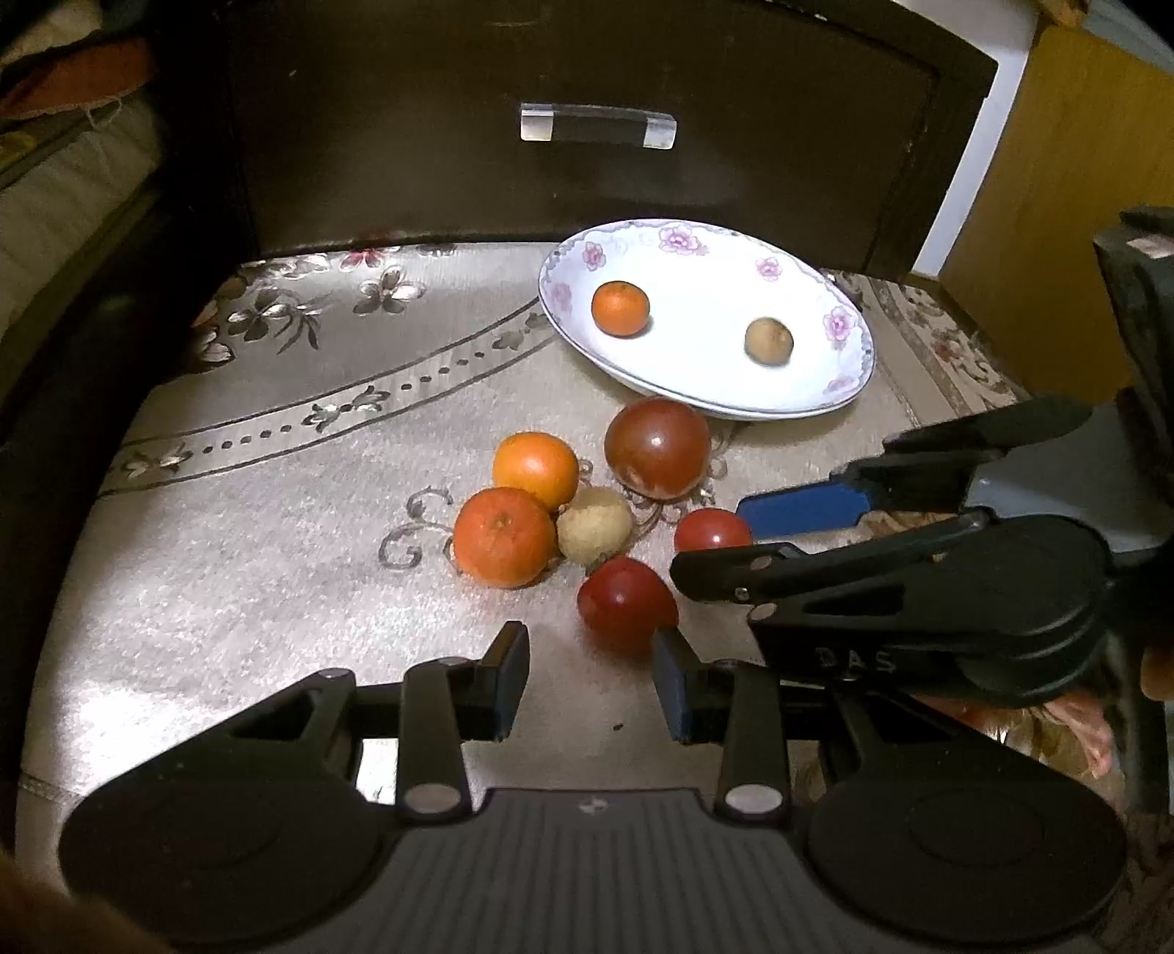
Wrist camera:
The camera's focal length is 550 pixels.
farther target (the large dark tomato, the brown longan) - The brown longan
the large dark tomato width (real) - 1.6 inches
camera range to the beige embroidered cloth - 7.7 inches
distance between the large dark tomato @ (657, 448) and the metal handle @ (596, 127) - 7.8 inches
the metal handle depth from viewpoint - 9.9 inches
